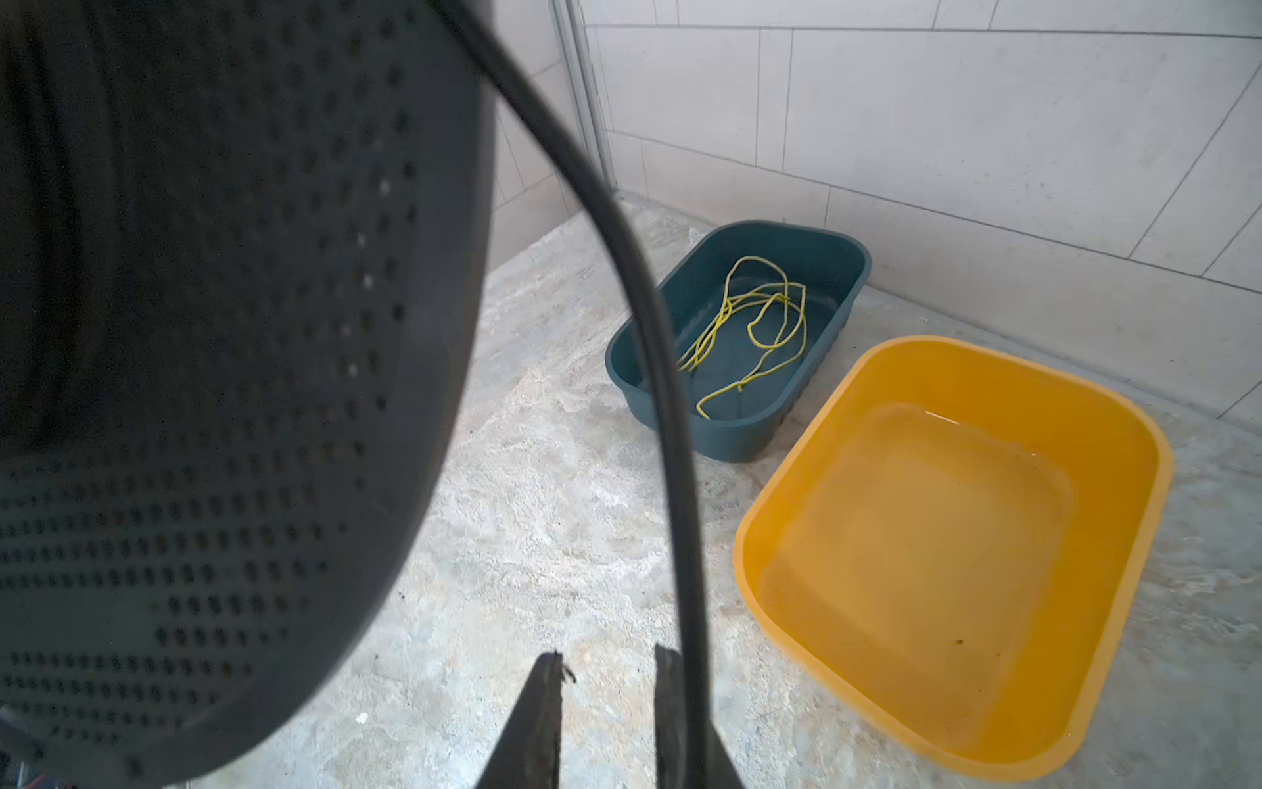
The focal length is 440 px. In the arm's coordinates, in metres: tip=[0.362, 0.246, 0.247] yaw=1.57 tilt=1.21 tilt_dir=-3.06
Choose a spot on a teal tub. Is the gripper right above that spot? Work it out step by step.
Teal tub: at (819, 235)
Spot straight below the gripper: below the picture
Gap right in the picture ≈ 0.183 m
Gap up in the picture ≈ 0.386 m
Picture right, in the arm's axes = (cos(yaw), sin(yaw)) = (cos(1.57), sin(1.57)) = (0.001, 1.000)
Picture up, in the arm's axes = (-sin(yaw), cos(yaw)) = (-1.000, 0.001)
Move = gap right × picture right + gap up × picture up = 0.183 × (0.001, 1.000) + 0.386 × (-1.000, 0.001) = (-0.386, 0.183) m
Target = tip + move = (0.362, 0.246) + (-0.386, 0.183) = (-0.024, 0.429) m
Distance to move = √((-0.386)² + 0.183²) = 0.427 m
Lined up (within 0.02 m)? 0.427 ≥ 0.02, so no
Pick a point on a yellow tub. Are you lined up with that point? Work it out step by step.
Yellow tub: at (942, 546)
Spot straight below the gripper: below the picture
Gap right in the picture ≈ 0.187 m
Gap up in the picture ≈ 0.117 m
Picture right, in the arm's axes = (cos(yaw), sin(yaw)) = (cos(1.57), sin(1.57)) = (0.001, 1.000)
Picture up, in the arm's axes = (-sin(yaw), cos(yaw)) = (-1.000, 0.001)
Move = gap right × picture right + gap up × picture up = 0.187 × (0.001, 1.000) + 0.117 × (-1.000, 0.001) = (-0.117, 0.187) m
Target = tip + move = (0.362, 0.246) + (-0.117, 0.187) = (0.245, 0.433) m
Distance to move = √((-0.117)² + 0.187²) = 0.221 m
Lined up (within 0.02 m)? 0.221 ≥ 0.02, so no
